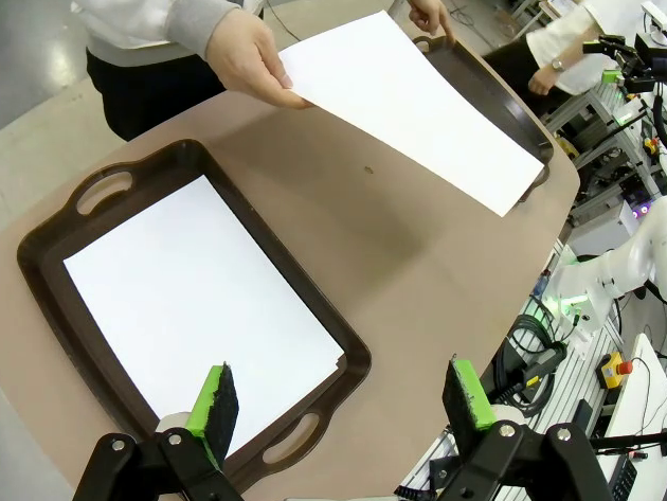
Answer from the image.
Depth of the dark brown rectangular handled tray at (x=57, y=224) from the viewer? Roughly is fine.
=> 39 centimeters
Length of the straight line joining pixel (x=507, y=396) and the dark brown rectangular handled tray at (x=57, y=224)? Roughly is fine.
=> 85 centimeters
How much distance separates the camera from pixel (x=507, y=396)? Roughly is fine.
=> 70 centimeters
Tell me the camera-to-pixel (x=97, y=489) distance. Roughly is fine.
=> 7 centimeters
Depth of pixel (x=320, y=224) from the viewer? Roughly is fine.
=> 54 centimeters
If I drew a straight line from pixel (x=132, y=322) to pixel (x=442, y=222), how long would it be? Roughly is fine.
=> 49 centimeters
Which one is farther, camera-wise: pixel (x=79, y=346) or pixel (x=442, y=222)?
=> Pixel (x=442, y=222)
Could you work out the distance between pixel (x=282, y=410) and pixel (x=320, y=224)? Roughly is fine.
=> 26 centimeters
